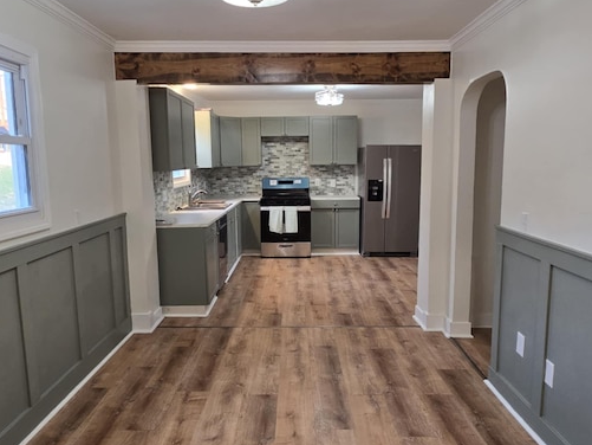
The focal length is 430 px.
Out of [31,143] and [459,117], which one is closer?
[31,143]

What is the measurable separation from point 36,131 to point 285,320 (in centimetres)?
251

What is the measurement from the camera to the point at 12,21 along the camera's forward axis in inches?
87.2

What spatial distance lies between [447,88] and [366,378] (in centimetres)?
233

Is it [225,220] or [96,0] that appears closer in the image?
[96,0]

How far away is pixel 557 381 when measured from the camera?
82.7 inches

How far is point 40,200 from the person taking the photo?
241cm

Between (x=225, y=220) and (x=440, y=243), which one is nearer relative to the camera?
(x=440, y=243)

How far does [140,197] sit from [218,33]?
56.4 inches

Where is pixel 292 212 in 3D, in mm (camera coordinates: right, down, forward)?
(-52, -145, 6270)

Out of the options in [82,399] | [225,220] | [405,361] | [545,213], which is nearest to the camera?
[545,213]

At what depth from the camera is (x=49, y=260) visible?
248 centimetres

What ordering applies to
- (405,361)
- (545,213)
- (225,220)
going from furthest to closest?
(225,220) > (405,361) > (545,213)

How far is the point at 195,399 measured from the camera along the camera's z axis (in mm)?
2639

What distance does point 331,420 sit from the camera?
241cm

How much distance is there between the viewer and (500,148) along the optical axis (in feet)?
11.5

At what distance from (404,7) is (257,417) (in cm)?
260

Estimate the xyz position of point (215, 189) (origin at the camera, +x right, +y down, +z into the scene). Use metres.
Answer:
(-1.32, -0.53, 7.09)

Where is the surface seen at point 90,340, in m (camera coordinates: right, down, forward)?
(-1.42, 0.81, 2.97)

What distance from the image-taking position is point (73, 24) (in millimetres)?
2791

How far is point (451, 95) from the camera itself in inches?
137

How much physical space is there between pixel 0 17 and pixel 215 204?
12.3ft

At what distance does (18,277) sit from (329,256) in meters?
4.83
